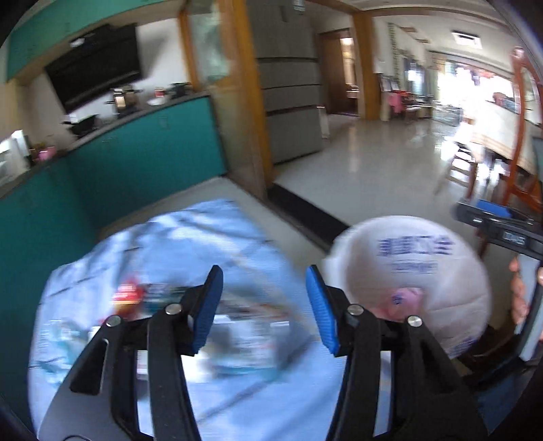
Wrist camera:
Q1. how much further is the spot at <276, 91> than the spot at <239, 210> from the cam
I need it in m. A rough figure will do.
A1. 1.12

Q2. What distance is there between the spot at <276, 91> and the spot at <276, 89>, in m? A rough figure will do.
A2. 0.02

Q3. From the camera, how far is the spot at <294, 339>, in m? A rough figure will do.
A3. 0.19

Q4. Judging from the image, how far is the spot at <239, 210> from the spot at <353, 275>, in m? A rough figure will do.
A4. 0.25

Q5. Is the spot at <262, 213> or is the spot at <353, 275> the farther one from the camera?
A5. spot at <262, 213>

Q6. what is distance of the spot at <161, 232> to the camera
I need it in m. A rough figure will do.
A6. 0.39

